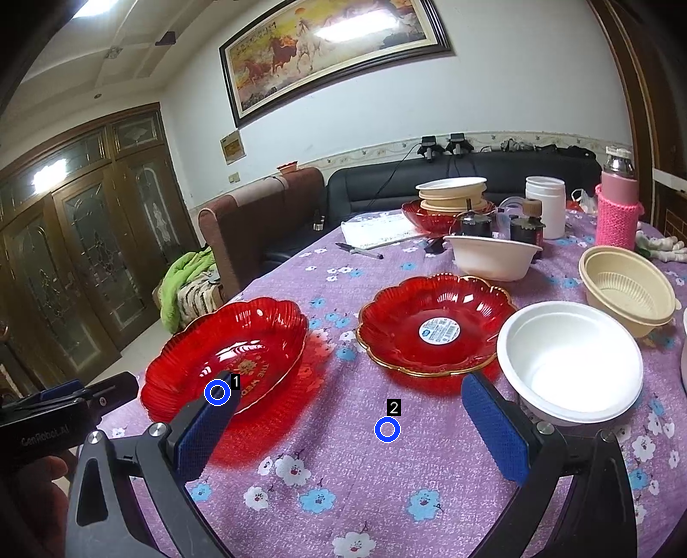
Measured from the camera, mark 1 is 3 inches away.
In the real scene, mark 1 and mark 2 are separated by 5 inches, point to point.
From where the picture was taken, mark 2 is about 7 inches away.
